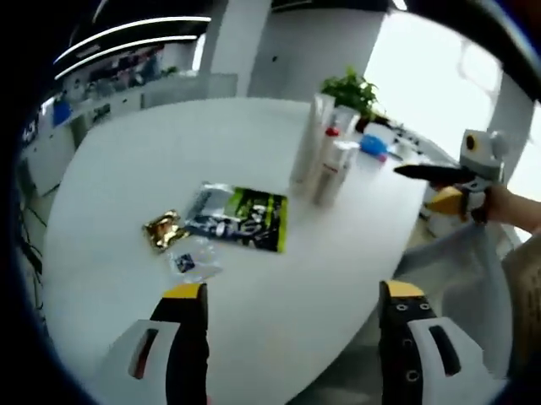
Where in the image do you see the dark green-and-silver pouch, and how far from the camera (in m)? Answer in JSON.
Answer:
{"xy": [239, 216], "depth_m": 0.267}

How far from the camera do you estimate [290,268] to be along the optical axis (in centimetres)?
22.6

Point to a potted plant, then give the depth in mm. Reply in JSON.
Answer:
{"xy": [353, 91], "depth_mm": 804}

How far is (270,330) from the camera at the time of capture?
16.1 cm

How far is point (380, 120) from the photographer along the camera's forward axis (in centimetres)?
104.1

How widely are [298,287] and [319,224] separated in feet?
0.401

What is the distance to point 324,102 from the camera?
0.236 meters

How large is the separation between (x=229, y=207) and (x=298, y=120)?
0.690 meters

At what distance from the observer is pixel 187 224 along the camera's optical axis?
230 millimetres

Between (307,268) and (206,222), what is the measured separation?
158 millimetres

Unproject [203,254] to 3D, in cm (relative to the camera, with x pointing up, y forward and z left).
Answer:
(-6.0, 20.7, 10.9)

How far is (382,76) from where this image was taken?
1596 mm

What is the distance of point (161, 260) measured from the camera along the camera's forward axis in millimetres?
182

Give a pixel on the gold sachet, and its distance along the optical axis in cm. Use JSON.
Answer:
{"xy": [164, 230], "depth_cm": 21.1}

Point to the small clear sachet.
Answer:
(190, 260)

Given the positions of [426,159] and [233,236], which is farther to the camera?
[426,159]

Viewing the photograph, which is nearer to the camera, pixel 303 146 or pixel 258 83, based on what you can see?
pixel 303 146

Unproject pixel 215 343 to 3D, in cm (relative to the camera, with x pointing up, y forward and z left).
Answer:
(-14.0, 13.4, 7.4)

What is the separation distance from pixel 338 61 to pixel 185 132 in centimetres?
251.2

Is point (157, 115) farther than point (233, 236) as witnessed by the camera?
Yes

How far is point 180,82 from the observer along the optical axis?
982 millimetres
